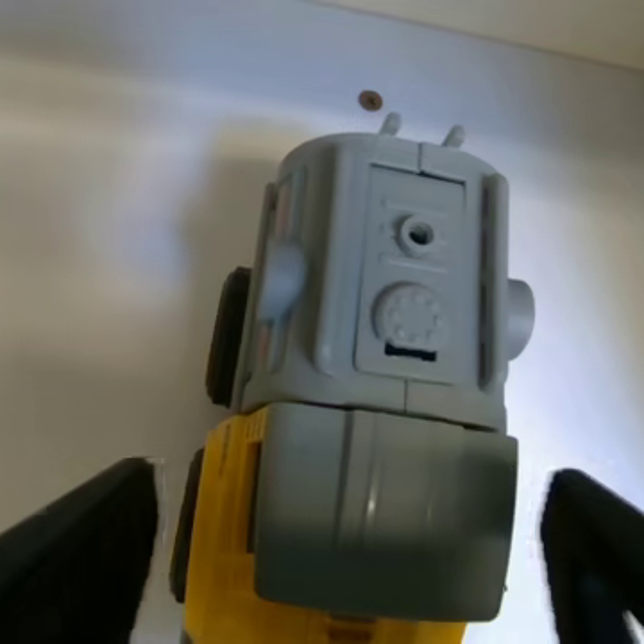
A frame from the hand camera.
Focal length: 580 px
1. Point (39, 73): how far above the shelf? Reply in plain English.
Its height is 0.0 centimeters.
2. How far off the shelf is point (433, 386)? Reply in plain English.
It's 6.7 centimeters up.
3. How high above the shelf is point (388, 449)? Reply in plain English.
It's 6.6 centimeters up.
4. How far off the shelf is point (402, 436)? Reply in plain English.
Its height is 6.7 centimeters.
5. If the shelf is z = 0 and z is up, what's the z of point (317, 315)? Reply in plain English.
Its height is 6.5 centimeters.
